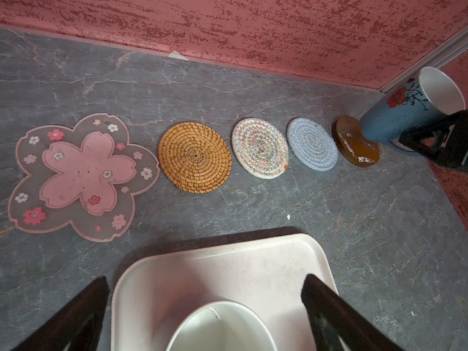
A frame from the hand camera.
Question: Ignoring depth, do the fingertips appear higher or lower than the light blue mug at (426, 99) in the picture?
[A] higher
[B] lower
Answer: B

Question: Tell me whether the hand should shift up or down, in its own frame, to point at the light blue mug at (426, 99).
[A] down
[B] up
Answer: B

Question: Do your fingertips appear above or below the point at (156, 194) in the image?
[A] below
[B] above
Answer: A

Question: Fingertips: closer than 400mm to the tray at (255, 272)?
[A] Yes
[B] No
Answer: A

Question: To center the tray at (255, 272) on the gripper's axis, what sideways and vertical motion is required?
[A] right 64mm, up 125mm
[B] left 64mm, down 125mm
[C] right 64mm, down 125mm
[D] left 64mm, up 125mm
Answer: C

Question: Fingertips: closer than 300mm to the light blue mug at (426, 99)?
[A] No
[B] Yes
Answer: A

